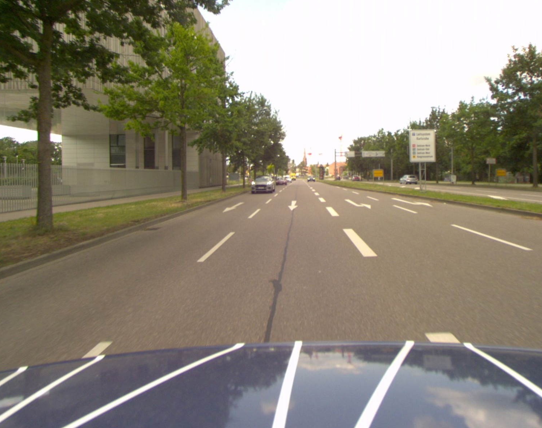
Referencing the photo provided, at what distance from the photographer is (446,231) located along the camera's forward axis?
8626 mm

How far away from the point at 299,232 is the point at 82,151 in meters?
43.8

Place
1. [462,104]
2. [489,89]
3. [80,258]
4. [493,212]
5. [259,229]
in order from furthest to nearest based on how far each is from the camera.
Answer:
[462,104], [489,89], [493,212], [259,229], [80,258]

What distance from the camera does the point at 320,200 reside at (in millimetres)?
20070

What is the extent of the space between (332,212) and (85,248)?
896cm

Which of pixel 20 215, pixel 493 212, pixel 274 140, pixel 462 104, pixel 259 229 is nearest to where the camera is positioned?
pixel 259 229

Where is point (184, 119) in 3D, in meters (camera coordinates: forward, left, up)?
(17.48, 4.49, 5.03)

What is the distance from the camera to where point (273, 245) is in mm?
8019

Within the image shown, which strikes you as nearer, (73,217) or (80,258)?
(80,258)

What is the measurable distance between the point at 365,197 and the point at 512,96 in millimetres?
16080

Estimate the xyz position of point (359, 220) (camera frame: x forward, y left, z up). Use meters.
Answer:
(11.36, -3.14, -0.19)

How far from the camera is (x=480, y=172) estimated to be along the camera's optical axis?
54.1 meters

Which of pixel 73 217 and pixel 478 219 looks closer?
pixel 478 219

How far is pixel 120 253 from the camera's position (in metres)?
7.95

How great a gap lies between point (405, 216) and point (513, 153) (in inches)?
1493

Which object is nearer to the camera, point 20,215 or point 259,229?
point 259,229

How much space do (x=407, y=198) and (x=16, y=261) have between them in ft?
57.7

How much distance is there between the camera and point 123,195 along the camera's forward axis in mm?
25264

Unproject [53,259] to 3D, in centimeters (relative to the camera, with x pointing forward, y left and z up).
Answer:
(713, 428, -86)

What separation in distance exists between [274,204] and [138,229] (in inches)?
351

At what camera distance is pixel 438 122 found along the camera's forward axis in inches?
1692

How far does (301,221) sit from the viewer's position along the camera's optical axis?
11616mm

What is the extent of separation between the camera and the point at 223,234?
9756mm
